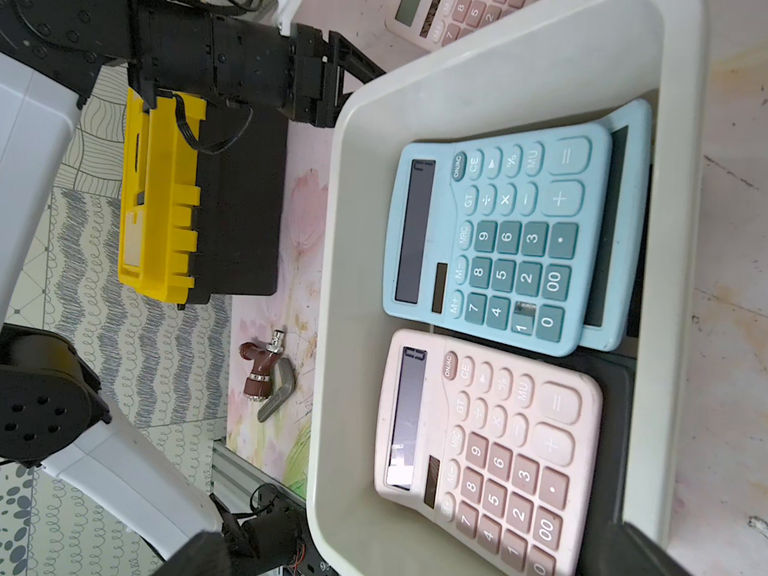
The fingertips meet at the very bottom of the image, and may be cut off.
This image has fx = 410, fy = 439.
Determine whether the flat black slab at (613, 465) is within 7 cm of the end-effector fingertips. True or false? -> false
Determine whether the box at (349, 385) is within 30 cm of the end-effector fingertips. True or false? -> true
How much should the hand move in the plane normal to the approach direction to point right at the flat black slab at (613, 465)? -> right by 10.1 cm, then down by 6.7 cm
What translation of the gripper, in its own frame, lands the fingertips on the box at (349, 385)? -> left by 4.6 cm, then down by 8.7 cm, then forward by 18.2 cm
